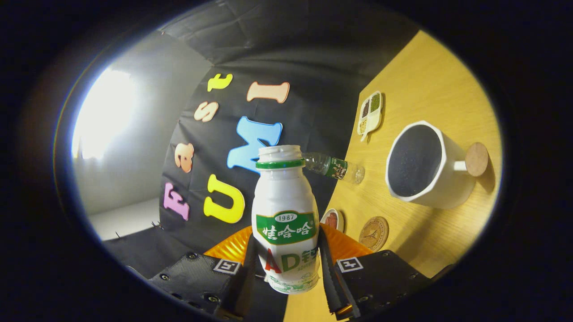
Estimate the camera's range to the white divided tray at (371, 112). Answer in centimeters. About 39.1 cm.
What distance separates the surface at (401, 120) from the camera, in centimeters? About 22.8 cm.
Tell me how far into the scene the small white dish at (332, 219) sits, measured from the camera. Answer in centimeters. About 38.5 cm.
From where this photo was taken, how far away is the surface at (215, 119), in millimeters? About 867 mm.
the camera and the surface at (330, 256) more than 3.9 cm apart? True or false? True.
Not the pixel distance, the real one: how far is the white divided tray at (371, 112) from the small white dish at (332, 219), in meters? About 0.396 m.
